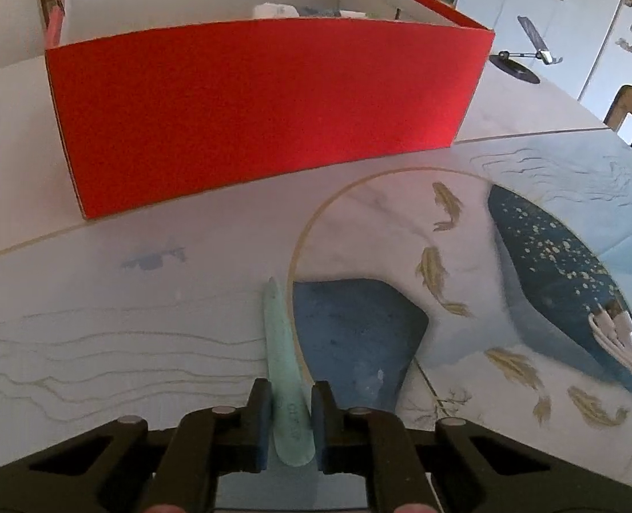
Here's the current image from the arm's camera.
the camera and point (104, 143) more than 10 inches apart? no
How far does the camera sit from point (116, 412)? Roughly is fine. about 6 inches
Let me check the distance from point (104, 143) to point (559, 140). Roughly is fine. about 17 inches
